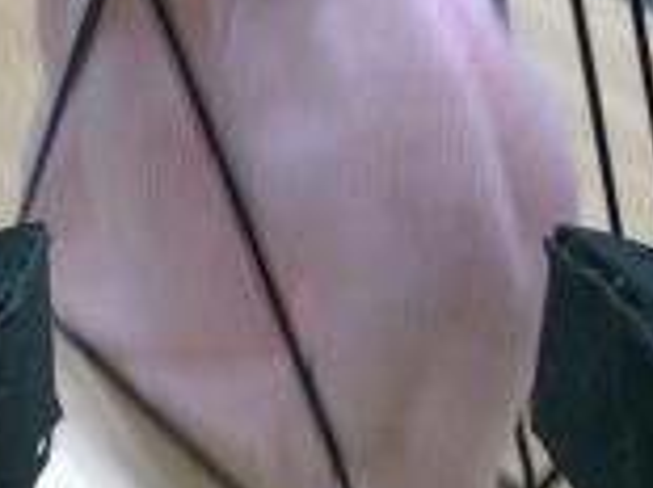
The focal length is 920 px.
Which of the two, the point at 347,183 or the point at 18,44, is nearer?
the point at 347,183

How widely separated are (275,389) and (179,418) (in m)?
0.070

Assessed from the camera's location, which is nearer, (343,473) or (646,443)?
(646,443)

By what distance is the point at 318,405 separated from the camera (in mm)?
212

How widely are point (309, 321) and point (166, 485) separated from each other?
115 millimetres

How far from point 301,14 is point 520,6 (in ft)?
1.107

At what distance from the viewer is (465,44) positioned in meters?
0.155

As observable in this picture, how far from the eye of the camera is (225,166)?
182 mm

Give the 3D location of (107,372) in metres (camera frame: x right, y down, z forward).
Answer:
(-0.076, 0.044, 0.310)

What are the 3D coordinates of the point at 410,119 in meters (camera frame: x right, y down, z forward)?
(0.014, -0.021, 0.159)

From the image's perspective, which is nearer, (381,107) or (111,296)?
(381,107)

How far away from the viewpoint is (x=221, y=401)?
0.867ft

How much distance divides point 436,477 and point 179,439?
103mm

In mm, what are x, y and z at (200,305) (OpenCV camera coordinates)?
(-34, 16, 239)

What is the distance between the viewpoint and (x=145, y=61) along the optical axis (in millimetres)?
191

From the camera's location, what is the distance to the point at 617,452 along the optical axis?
89 mm

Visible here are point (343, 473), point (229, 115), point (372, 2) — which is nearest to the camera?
point (372, 2)

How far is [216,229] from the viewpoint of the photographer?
0.706 ft

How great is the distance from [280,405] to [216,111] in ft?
0.286

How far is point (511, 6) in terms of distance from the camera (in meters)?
0.473

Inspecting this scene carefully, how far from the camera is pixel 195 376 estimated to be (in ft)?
0.888

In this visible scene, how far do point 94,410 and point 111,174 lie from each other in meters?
0.110

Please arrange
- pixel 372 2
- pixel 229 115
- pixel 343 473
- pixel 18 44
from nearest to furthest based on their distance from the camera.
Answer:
pixel 372 2 → pixel 229 115 → pixel 343 473 → pixel 18 44
